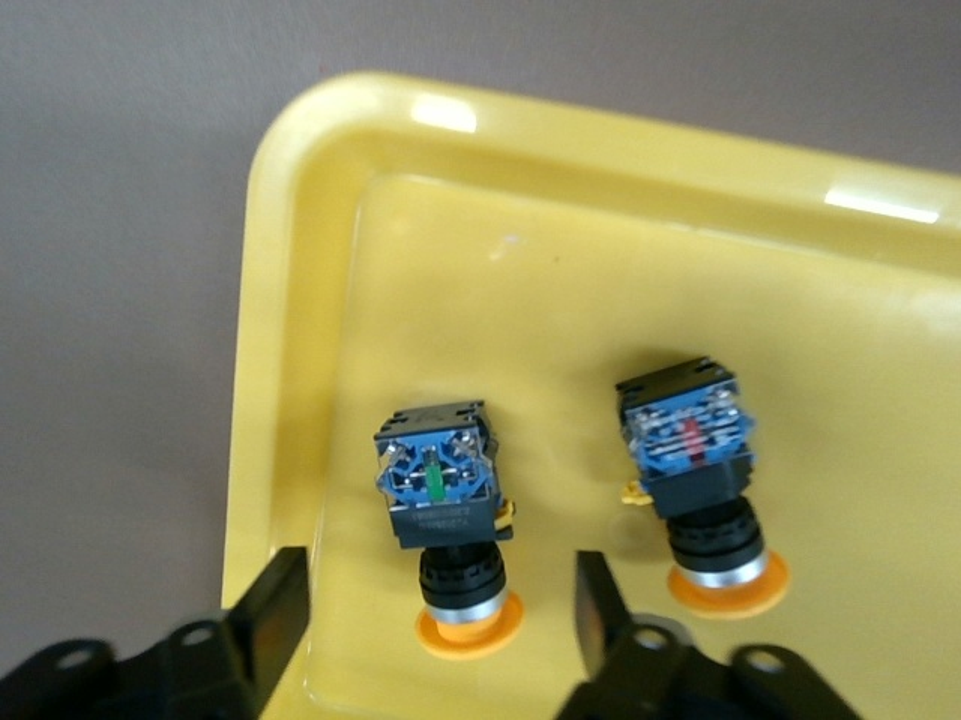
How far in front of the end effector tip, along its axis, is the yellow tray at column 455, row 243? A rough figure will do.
Roughly 0.04 m.
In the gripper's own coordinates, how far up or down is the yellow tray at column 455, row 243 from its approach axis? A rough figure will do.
0.09 m up.
